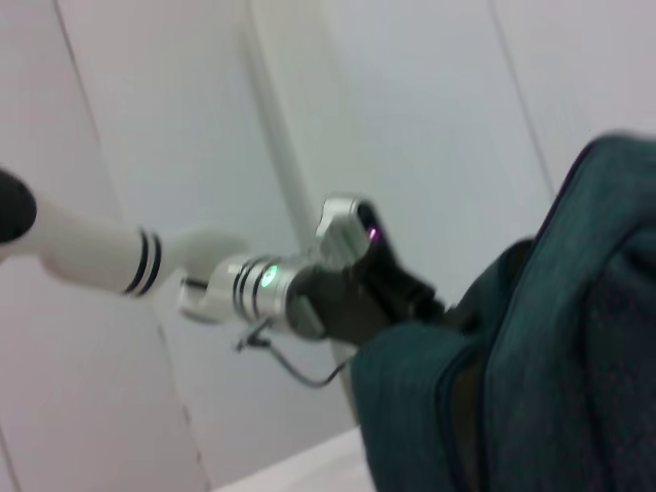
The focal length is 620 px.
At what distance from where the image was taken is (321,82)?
1.10 meters

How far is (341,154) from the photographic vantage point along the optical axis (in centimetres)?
110.5

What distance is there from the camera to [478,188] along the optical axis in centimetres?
80.1

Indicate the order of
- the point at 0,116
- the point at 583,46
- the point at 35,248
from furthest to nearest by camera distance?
the point at 0,116 > the point at 583,46 > the point at 35,248

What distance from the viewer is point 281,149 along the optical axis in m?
1.35

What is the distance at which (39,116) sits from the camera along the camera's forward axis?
130.4 centimetres

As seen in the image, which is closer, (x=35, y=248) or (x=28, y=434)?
(x=35, y=248)

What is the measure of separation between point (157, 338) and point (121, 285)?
934mm

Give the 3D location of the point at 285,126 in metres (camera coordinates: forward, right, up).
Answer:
(1.299, -0.103, 0.254)

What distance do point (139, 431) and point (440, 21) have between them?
1068 millimetres

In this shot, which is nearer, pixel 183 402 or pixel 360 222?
pixel 360 222

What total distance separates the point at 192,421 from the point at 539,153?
3.298 ft

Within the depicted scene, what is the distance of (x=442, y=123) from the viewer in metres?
0.83

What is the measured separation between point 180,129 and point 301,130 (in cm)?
29.0

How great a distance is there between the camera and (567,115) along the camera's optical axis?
646 millimetres

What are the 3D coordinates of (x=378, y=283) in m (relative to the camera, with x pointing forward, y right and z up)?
(0.442, 0.031, -0.025)

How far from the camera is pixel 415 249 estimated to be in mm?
974

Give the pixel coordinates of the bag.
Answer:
(554, 360)
